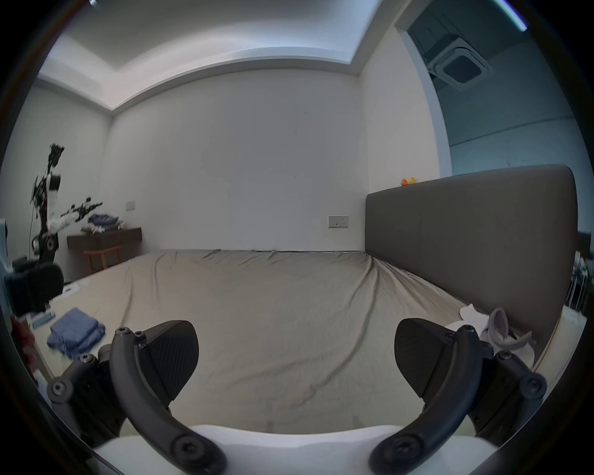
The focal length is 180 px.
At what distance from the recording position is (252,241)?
4.837 ft

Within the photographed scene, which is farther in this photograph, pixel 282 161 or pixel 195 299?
pixel 282 161

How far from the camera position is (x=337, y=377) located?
0.281 meters

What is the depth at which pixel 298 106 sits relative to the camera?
132.5cm

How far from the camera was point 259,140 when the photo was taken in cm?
135.6

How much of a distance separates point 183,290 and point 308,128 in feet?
4.988

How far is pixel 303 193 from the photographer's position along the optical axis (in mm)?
1443

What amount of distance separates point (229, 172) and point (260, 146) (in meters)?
0.345

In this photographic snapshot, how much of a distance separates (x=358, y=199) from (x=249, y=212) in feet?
3.120

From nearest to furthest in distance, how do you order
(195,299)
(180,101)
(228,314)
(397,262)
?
(228,314) < (195,299) < (397,262) < (180,101)

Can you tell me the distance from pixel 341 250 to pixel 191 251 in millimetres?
1329

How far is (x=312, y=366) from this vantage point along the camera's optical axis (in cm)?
31.7

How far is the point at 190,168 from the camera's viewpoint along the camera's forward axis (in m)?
1.347

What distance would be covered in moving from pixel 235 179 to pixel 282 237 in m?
0.645

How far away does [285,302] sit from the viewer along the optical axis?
0.622m

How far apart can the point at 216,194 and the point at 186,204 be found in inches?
12.55

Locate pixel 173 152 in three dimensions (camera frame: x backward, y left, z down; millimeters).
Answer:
(-1309, 1201, -829)

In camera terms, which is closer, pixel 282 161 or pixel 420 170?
pixel 420 170

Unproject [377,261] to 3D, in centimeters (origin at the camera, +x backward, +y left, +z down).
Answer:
(-113.3, -56.2, 16.1)

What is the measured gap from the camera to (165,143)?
1282 millimetres

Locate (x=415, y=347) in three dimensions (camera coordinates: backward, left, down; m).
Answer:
(-0.063, -0.058, 0.054)

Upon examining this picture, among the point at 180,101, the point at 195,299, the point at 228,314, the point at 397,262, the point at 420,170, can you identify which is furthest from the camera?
the point at 180,101
